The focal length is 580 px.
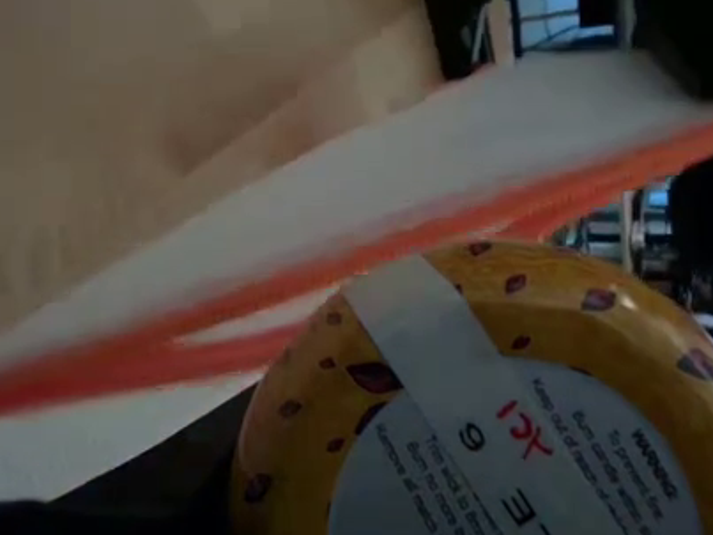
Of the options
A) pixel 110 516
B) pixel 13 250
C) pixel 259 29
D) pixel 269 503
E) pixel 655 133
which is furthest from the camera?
pixel 259 29

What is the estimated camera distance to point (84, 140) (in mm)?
224

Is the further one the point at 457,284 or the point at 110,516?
the point at 457,284

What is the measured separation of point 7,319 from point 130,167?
0.239 ft

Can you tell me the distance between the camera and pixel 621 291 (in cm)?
6.7

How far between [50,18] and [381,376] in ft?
0.675

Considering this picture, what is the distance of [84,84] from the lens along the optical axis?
223 mm

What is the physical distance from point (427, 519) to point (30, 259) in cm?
19.1

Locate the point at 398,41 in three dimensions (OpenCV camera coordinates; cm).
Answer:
(3.2, -16.2, 41.5)

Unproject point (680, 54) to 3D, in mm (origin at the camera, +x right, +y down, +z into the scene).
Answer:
(89, -59, 150)

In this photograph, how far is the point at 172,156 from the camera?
0.256 metres

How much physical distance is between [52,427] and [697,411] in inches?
8.61

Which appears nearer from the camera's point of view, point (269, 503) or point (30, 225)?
point (269, 503)

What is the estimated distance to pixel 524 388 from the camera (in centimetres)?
6.4

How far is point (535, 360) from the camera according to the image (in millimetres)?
65

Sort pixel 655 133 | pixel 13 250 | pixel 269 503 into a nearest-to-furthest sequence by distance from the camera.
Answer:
pixel 269 503, pixel 655 133, pixel 13 250

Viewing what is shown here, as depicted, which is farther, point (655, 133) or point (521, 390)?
point (655, 133)

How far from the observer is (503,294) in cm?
6.9

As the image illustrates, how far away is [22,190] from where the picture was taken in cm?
20.6

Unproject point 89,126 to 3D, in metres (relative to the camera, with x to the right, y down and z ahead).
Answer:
(-0.098, -0.052, 0.225)

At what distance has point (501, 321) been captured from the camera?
0.067 meters

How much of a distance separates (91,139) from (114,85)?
0.024 meters

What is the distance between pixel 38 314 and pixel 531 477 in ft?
0.649
